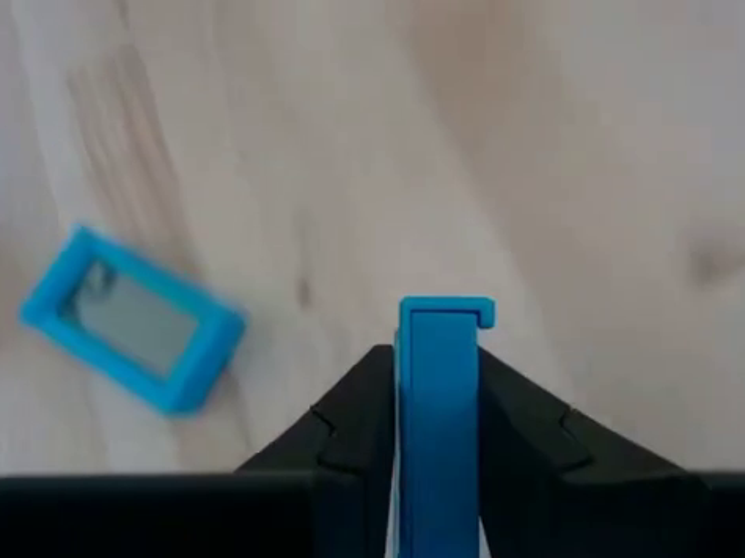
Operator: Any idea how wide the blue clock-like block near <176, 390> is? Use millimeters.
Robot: 35 mm.
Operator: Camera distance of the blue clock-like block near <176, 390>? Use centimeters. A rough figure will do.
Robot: 15 cm.
